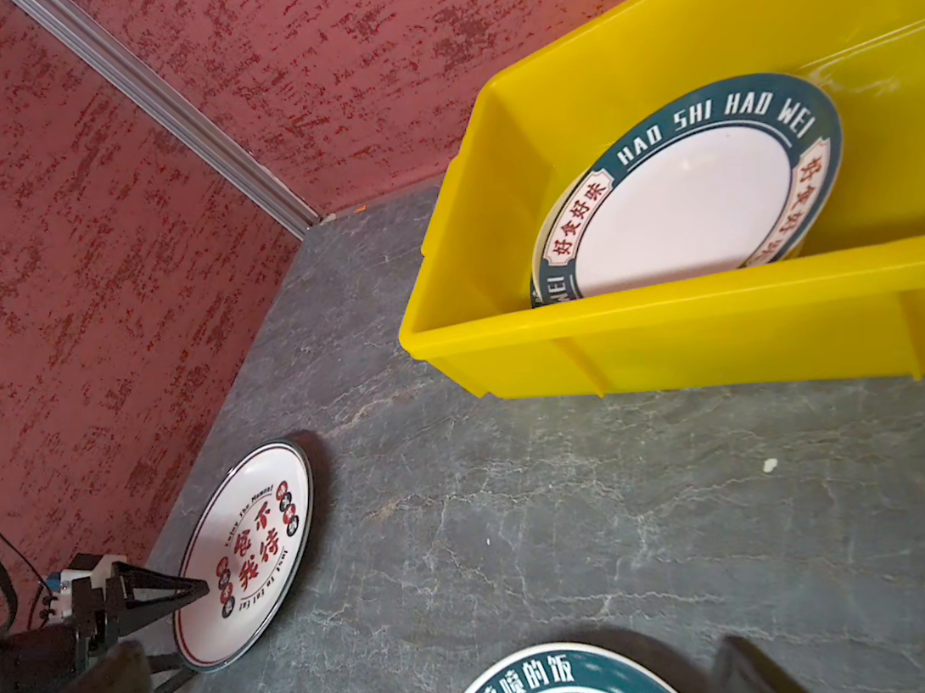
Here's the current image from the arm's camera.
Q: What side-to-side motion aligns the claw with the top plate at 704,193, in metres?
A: 0.166 to the right
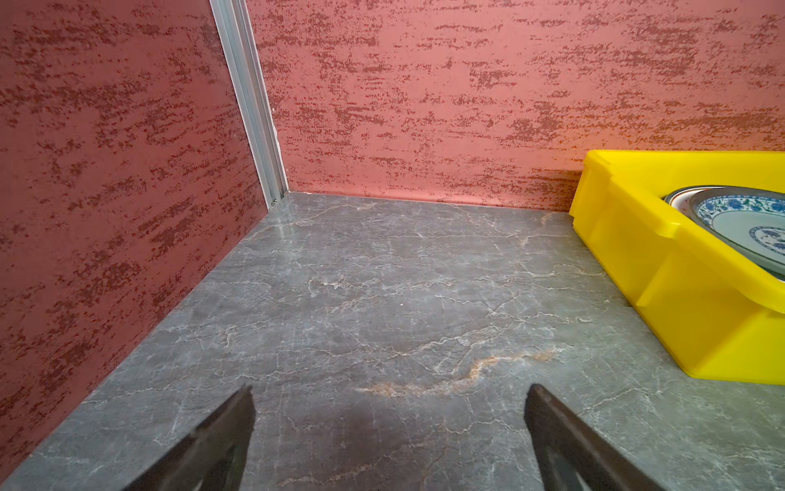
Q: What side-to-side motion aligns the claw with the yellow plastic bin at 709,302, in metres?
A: 0.233 to the right
